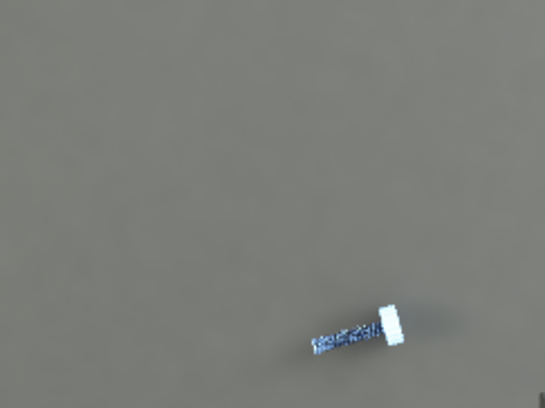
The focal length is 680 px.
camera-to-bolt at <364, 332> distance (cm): 17.3
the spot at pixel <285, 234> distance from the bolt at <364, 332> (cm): 3.2
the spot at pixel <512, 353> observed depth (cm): 17.5
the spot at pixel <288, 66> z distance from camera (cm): 17.5
